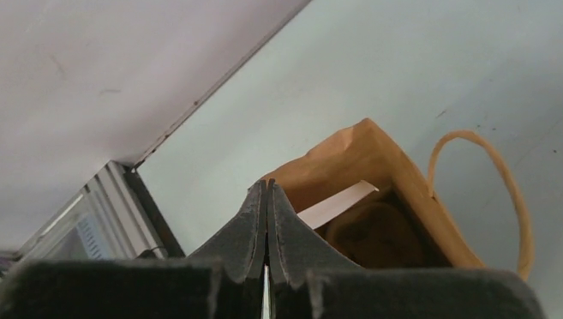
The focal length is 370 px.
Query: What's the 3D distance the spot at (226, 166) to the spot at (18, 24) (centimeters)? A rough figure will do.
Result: 35 cm
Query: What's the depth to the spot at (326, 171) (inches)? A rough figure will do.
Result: 12 in
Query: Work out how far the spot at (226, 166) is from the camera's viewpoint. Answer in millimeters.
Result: 626 mm
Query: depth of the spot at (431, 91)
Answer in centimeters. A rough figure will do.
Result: 54 cm
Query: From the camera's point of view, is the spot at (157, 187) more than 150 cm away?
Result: nope
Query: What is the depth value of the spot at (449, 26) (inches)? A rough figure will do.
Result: 22 in
